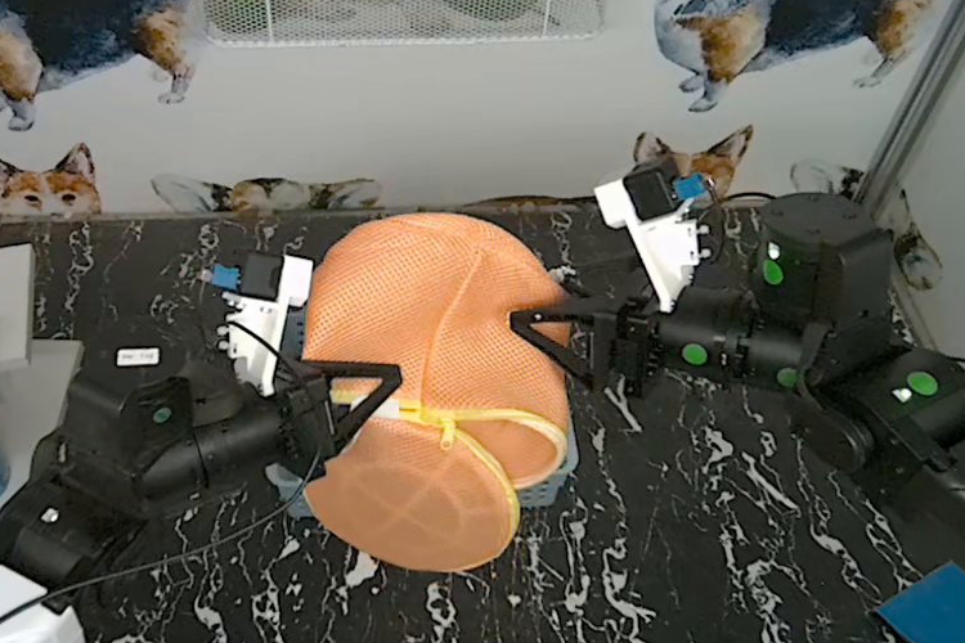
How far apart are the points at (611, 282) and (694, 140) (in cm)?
21.6
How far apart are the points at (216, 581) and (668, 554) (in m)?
0.441
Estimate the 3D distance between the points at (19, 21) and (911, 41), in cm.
100.4
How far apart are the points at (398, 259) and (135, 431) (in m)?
0.209
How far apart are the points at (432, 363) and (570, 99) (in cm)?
58.3
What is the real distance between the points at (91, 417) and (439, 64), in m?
0.722
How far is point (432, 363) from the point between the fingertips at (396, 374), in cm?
2.7
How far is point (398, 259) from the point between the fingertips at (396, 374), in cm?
8.7
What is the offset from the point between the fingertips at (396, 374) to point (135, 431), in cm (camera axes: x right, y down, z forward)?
-14.8, 2.0, -14.2
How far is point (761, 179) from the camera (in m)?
1.267
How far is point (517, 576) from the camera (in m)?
0.929
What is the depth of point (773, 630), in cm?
88.8
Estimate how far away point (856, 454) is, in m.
0.518
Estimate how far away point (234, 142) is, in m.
1.215
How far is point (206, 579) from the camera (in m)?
0.930
